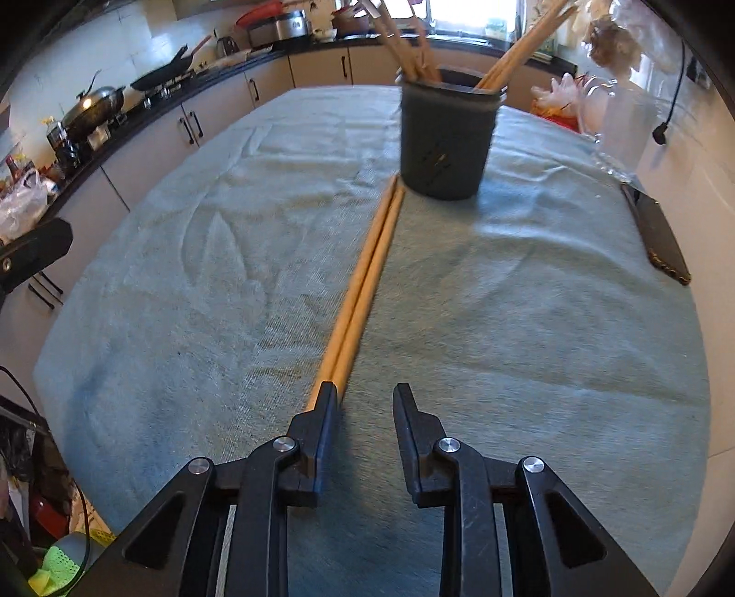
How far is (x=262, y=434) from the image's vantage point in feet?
0.43

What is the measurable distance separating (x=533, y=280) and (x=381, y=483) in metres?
0.16

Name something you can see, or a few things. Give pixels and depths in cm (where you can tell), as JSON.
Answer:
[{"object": "black phone", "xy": [661, 239]}, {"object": "dark grey holder", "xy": [447, 137], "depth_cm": 16.3}, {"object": "glass mug", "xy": [619, 119]}]

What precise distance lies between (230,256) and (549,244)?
0.25 m

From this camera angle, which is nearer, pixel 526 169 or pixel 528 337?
pixel 528 337

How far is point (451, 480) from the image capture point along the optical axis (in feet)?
0.22

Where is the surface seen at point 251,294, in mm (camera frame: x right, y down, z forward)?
(-74, -15, 179)

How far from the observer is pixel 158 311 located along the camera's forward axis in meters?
0.18

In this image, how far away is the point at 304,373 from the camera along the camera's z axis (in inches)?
5.86

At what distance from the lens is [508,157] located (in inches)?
9.86

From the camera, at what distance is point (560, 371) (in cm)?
13.5

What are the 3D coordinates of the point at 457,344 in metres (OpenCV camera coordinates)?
(0.053, 0.015, 0.151)

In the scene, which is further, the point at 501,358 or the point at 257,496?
the point at 501,358

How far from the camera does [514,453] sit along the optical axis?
0.12m

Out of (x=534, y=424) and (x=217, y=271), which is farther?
(x=217, y=271)

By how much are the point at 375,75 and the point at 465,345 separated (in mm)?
1489

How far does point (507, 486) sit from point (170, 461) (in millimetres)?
171

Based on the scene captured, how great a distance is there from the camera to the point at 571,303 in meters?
0.16
